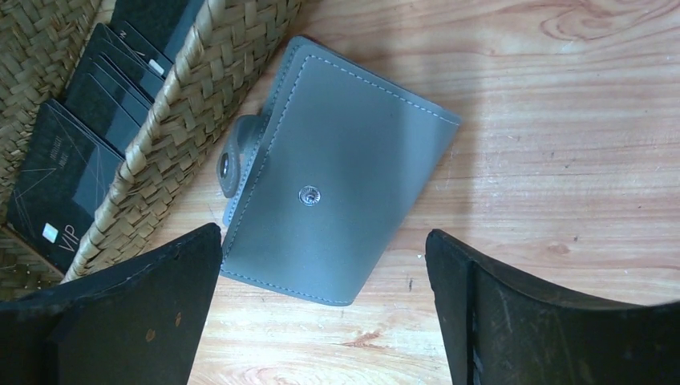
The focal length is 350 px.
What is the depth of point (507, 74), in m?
0.142
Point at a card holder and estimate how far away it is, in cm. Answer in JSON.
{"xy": [326, 164], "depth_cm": 12.9}
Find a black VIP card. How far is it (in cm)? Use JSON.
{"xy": [69, 164], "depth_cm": 18.3}
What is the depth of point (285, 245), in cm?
14.3
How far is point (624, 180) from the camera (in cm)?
14.6
